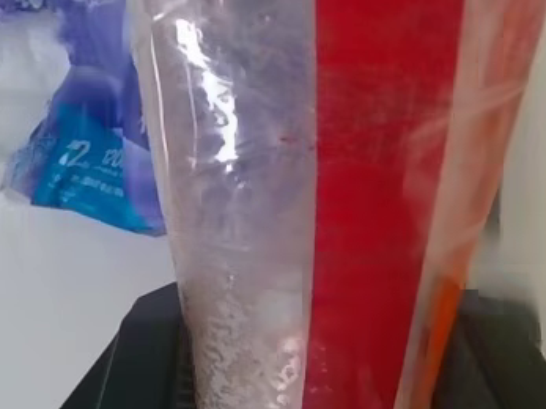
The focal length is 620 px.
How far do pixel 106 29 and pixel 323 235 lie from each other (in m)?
0.44

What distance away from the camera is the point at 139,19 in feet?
0.23

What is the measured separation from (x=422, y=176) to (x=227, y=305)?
2.8 cm

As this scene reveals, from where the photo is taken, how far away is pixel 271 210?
0.07 metres

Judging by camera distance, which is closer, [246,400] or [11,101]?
[246,400]

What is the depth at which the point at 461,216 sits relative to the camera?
70 mm

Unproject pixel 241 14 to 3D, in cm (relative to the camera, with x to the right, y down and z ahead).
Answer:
(-0.3, -1.9, 6.3)

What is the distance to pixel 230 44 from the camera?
0.06 metres

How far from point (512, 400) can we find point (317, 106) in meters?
0.04

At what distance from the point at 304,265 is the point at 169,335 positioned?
2.0 cm

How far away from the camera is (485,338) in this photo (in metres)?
0.07

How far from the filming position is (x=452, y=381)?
0.08 m

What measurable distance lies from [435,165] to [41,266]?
0.51 metres

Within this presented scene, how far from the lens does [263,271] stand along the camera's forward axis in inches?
2.82

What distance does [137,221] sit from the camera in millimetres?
469

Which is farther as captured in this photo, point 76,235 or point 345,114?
point 76,235

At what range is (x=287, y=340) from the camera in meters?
0.07

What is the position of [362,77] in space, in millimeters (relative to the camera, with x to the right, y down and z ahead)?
(9, -12, 62)

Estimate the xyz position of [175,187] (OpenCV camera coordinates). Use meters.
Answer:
(-0.011, -0.002, 0.072)

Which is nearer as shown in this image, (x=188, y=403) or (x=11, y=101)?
(x=188, y=403)
